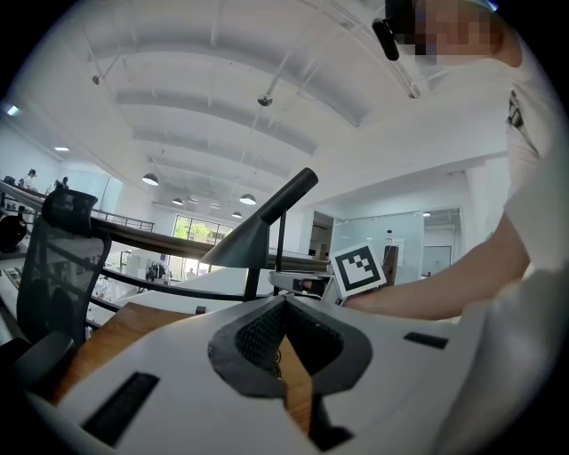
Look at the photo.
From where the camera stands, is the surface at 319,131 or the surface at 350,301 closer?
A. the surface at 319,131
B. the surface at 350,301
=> B.
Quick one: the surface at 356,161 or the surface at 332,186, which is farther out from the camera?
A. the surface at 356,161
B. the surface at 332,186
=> B.
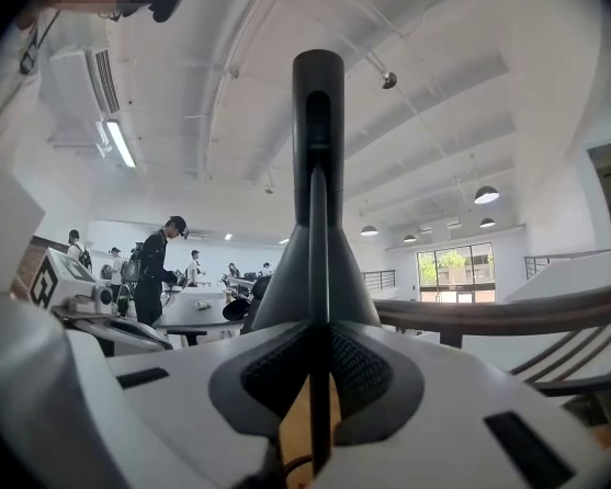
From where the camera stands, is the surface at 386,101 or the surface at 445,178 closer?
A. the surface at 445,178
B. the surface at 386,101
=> B.
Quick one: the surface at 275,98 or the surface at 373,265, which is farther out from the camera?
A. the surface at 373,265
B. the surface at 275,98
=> A.
